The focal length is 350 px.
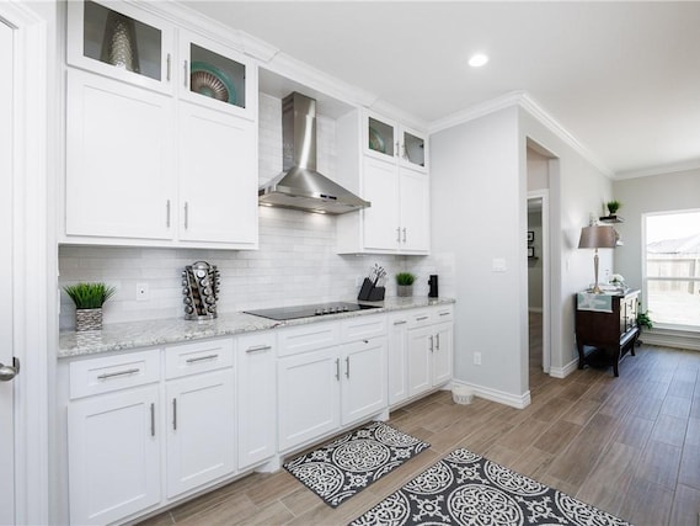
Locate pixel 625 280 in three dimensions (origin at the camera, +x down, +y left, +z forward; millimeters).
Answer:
(274, -4416, 5455)

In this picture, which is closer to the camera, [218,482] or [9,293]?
[9,293]

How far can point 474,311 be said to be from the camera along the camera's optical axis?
3304 millimetres

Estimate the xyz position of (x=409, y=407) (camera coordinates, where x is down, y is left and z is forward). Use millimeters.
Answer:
(1278, -530, 3103)

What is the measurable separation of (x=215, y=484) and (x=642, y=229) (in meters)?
6.55

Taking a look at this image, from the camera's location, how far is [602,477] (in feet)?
6.67

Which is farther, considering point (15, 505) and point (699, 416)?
point (699, 416)

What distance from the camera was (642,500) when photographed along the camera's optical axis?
183cm

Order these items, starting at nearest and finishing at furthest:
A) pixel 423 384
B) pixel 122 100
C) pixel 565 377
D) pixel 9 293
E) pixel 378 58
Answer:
pixel 9 293 → pixel 122 100 → pixel 378 58 → pixel 423 384 → pixel 565 377

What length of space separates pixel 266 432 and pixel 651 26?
3.42 metres

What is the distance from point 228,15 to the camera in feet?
6.88

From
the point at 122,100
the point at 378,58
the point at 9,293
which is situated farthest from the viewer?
the point at 378,58

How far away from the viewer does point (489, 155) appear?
3173mm

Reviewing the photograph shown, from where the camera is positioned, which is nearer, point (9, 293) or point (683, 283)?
point (9, 293)

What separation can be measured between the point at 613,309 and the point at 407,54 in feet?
11.4

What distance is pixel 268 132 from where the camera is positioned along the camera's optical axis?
280cm

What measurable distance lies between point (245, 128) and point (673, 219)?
6.23 meters

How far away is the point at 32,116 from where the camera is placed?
139cm

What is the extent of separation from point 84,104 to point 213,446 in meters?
1.83

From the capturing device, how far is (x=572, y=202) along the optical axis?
13.7 feet

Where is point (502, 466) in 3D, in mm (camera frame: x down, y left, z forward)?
(1265, -955, 2156)

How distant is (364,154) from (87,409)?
99.2 inches

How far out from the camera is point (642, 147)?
14.2 feet
